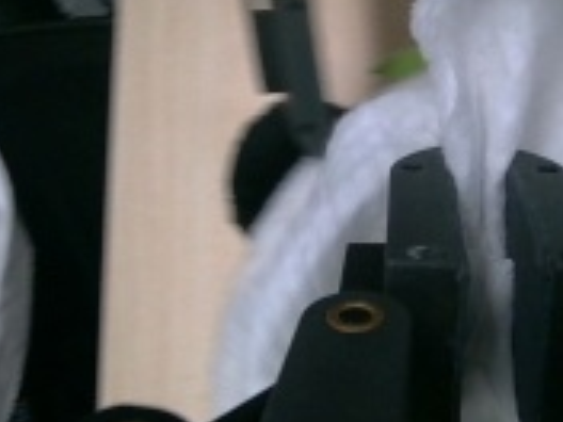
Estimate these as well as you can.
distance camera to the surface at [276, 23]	14 cm
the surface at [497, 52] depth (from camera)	9 cm
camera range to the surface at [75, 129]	37 cm
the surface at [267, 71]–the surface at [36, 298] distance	24 cm
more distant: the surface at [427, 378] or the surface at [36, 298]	the surface at [36, 298]
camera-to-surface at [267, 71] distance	15 cm
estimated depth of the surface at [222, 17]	25 cm
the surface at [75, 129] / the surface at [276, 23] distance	25 cm
